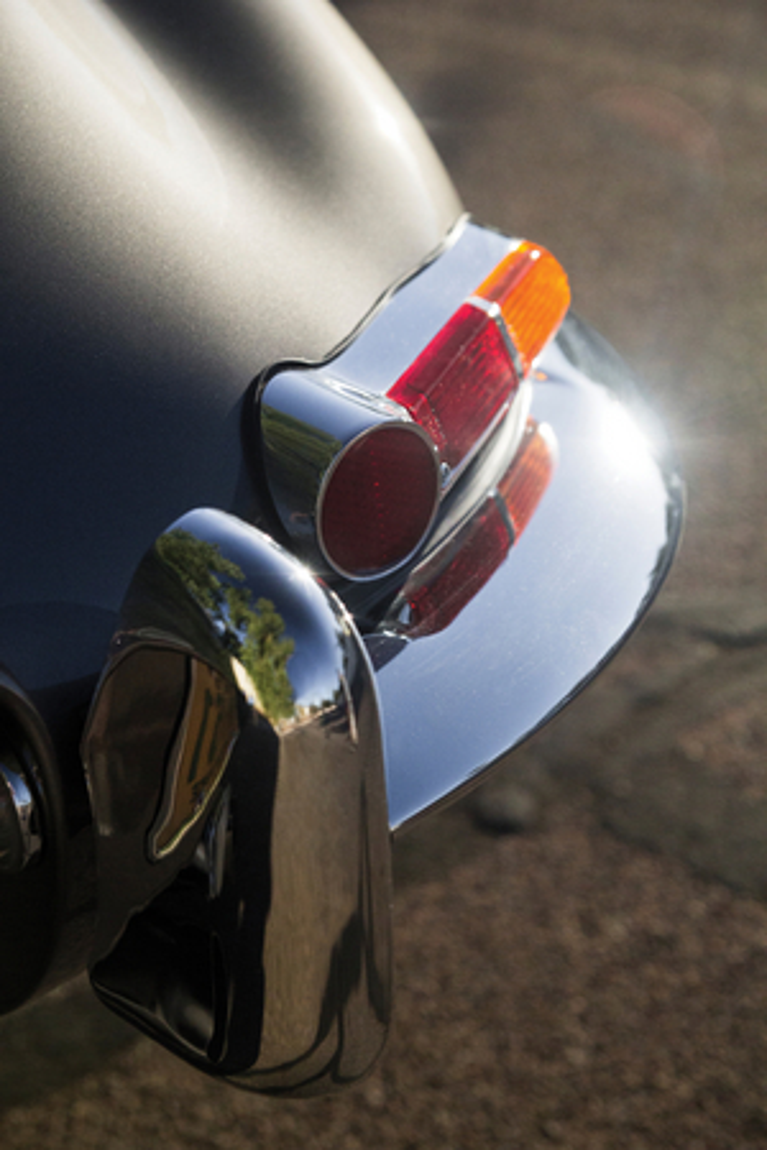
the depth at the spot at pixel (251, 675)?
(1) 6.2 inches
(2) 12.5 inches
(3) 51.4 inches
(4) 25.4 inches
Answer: 4
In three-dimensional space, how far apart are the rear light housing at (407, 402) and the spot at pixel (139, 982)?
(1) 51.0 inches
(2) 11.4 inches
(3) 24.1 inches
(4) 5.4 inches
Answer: 2
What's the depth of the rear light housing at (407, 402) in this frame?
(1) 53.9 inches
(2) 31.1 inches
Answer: 2
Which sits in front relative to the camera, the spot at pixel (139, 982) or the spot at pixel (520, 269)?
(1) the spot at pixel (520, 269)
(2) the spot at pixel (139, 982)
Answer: 2
